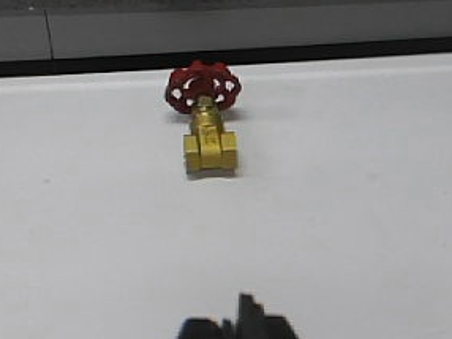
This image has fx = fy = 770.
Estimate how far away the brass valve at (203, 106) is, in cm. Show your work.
True size ≈ 7.3 cm
Opposite edges: (203, 64), (203, 170)
Size in pixels = 170 - 64 = 106 px
Distance = focal length * true size / size in pixels = 770 * 7.3 / 106 = 53.0 cm
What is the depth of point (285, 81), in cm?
58.2
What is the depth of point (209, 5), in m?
0.560
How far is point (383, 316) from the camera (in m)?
0.424
